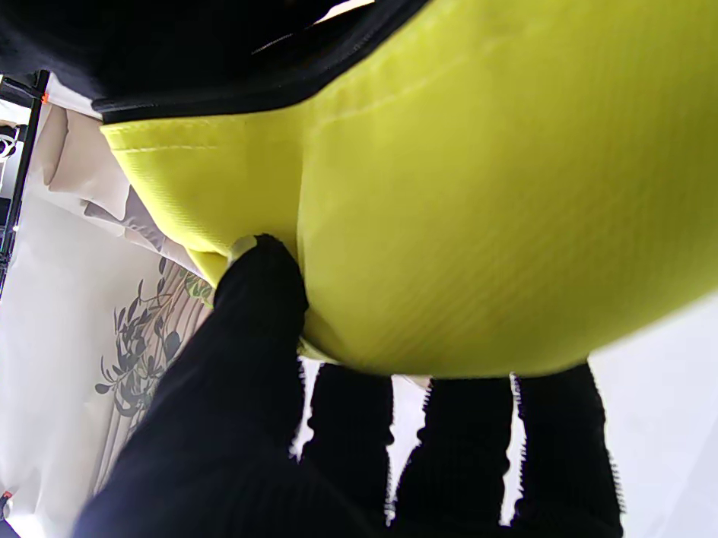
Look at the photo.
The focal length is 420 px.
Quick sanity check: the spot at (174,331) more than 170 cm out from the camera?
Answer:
nope
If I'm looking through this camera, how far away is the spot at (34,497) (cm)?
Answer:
82.5
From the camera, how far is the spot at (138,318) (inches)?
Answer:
31.1
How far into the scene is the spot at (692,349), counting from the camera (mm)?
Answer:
444
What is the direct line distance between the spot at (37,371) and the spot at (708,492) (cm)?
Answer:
113.9
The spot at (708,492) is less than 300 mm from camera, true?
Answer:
nope
